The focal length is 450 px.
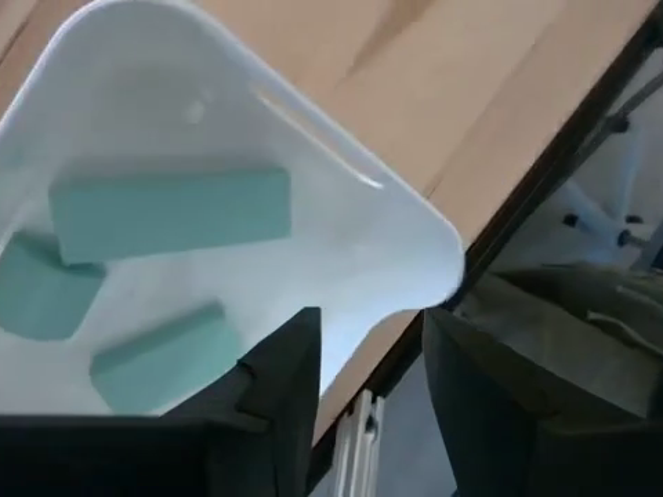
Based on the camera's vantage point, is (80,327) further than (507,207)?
No

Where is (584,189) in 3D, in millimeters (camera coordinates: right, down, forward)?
(833, -193, 1450)

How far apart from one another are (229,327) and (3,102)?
0.13 metres

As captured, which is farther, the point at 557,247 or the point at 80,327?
the point at 557,247

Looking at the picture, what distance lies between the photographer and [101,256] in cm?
17.4

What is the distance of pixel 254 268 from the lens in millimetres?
216

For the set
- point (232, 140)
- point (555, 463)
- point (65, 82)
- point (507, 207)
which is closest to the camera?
point (555, 463)

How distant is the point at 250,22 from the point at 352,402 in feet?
0.69

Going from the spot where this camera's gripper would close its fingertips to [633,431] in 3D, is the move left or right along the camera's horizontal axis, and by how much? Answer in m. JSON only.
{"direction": "right", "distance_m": 0.018}

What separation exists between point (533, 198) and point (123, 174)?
226 millimetres

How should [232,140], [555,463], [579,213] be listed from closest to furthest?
[555,463] → [232,140] → [579,213]

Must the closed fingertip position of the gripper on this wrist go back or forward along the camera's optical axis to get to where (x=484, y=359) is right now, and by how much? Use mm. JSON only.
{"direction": "back", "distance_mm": 32}

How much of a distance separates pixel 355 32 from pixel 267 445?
0.629 feet

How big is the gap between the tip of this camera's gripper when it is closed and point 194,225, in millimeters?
108

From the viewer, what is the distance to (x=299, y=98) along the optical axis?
19.4 cm

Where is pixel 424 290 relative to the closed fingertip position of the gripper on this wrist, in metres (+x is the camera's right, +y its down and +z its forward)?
(0.025, -0.003, 0.068)

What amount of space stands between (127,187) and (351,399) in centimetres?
17.5

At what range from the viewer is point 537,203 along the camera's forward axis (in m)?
0.28

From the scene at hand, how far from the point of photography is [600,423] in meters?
0.06

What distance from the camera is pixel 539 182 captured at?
26.8cm

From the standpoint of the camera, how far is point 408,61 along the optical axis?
0.699 feet

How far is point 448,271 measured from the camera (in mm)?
165

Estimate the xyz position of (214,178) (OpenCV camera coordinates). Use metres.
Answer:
(-0.049, -0.029, 0.187)

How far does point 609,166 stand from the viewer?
1.43 metres

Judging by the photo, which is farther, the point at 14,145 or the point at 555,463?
the point at 14,145

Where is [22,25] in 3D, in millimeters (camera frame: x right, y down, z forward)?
(-107, -77, 155)

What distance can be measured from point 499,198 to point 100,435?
0.26 meters
